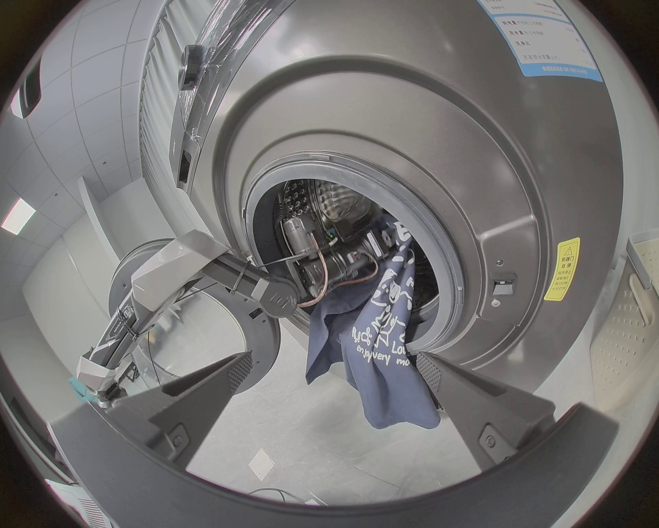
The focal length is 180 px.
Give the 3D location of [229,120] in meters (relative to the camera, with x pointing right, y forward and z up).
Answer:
(-0.106, 0.140, 0.151)

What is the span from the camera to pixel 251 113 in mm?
131

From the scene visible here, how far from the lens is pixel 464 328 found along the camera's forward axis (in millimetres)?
153

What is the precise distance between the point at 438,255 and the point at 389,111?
0.348 feet

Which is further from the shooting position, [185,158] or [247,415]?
[247,415]

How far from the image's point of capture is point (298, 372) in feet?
2.280

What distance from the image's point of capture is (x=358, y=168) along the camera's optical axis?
0.122 meters

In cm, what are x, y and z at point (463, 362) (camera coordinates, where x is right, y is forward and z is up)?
(17.9, 18.5, -13.2)

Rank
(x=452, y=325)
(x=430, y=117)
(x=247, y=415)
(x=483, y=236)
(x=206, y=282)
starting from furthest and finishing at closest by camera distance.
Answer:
(x=247, y=415) → (x=206, y=282) → (x=452, y=325) → (x=483, y=236) → (x=430, y=117)

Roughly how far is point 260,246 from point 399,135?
0.260 m

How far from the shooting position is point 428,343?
196 millimetres

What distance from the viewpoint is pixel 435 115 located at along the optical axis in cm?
7.4

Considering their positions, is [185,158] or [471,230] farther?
[185,158]

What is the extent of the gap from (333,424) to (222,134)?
2.387 ft

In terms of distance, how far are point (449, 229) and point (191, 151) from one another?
0.351 meters

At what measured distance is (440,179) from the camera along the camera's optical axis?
0.098 m

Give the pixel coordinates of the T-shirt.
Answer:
[392,322]

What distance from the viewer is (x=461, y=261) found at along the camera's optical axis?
0.391 ft
